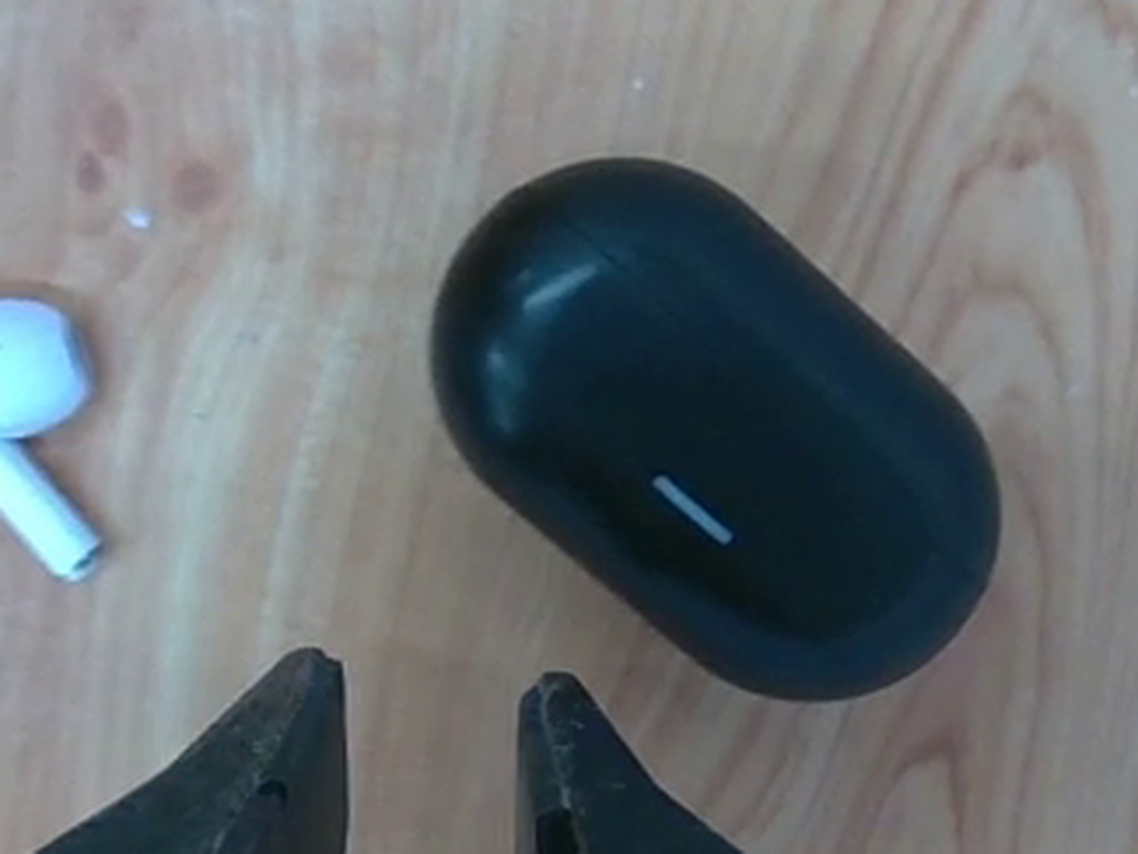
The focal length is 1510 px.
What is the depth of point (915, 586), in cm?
15.4
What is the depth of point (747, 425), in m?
0.149
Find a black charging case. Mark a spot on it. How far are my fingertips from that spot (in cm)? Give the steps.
Where the fingertips would meet: at (425, 695), depth ~ 14.9 cm
Black charging case: at (691, 414), depth ~ 14.9 cm
Forward = object depth - fingertip depth = 14.9 - 14.9 = 0.0 cm
Right of the fingertips ~ 2.6 cm
Down from the fingertips ~ -2.8 cm
Straight-line distance = sqrt(forward**2 + right**2 + down**2) = sqrt(0.0**2 + 2.6**2 + (-2.8)**2) = 3.8 cm
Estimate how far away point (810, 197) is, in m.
0.169
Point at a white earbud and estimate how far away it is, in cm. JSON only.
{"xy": [1, 362], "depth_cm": 15.8}
